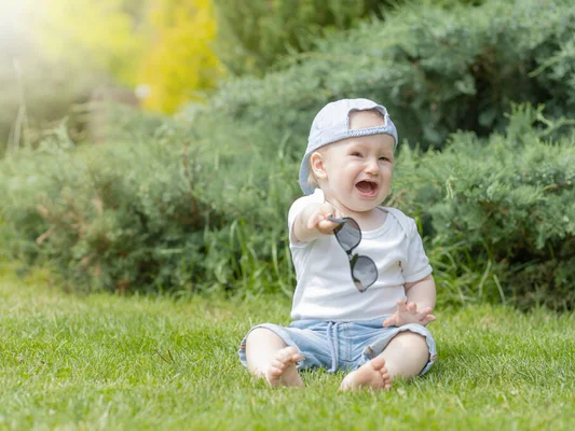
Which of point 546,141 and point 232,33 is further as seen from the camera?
point 232,33

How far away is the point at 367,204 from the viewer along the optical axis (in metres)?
2.77

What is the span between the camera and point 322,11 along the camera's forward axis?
636 cm

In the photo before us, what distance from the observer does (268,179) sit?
4.71 meters

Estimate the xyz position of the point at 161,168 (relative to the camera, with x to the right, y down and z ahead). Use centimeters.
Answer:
(-78, -29, 467)

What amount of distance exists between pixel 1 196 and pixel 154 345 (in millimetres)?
3061

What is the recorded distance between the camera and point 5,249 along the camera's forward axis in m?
5.48

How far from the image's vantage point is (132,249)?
4733 millimetres

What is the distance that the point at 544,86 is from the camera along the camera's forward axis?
4.90m

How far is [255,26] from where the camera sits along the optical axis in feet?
21.9

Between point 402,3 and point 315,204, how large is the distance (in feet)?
13.5

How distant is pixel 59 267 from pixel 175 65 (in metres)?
5.89

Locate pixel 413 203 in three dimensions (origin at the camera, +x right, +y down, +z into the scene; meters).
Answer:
(0.69, -0.07, 4.09)

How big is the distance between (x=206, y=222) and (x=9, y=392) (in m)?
2.56

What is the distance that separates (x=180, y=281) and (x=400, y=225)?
2.06 metres

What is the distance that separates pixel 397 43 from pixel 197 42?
6.06 m

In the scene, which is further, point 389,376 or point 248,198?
point 248,198

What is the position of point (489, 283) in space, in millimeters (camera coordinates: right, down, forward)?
(1111, 377, 4146)

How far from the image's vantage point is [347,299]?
9.05 ft

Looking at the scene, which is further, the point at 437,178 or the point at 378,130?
the point at 437,178

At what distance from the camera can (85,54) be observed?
41.6ft

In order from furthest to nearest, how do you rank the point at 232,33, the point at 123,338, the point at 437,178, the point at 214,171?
1. the point at 232,33
2. the point at 214,171
3. the point at 437,178
4. the point at 123,338

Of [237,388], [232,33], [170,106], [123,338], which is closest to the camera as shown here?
[237,388]
